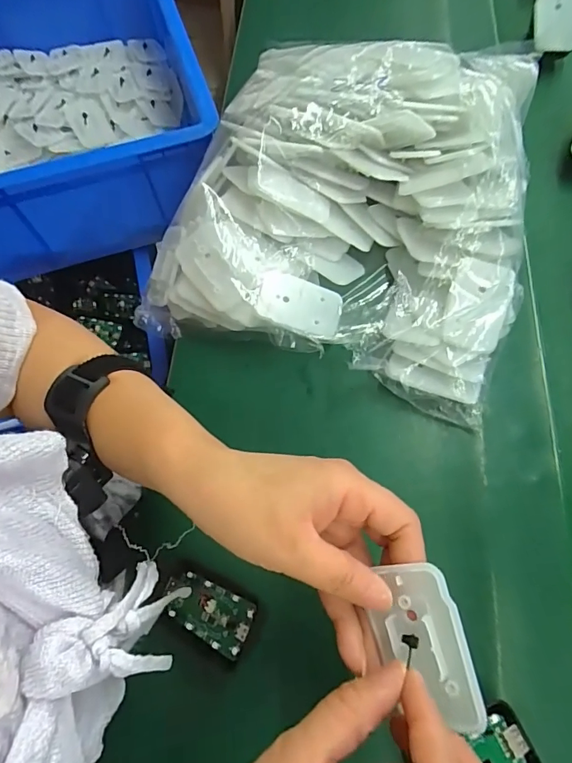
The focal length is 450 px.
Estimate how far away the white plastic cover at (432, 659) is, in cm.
20.1
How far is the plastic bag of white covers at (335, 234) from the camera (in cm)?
38.3
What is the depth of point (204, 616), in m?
0.279
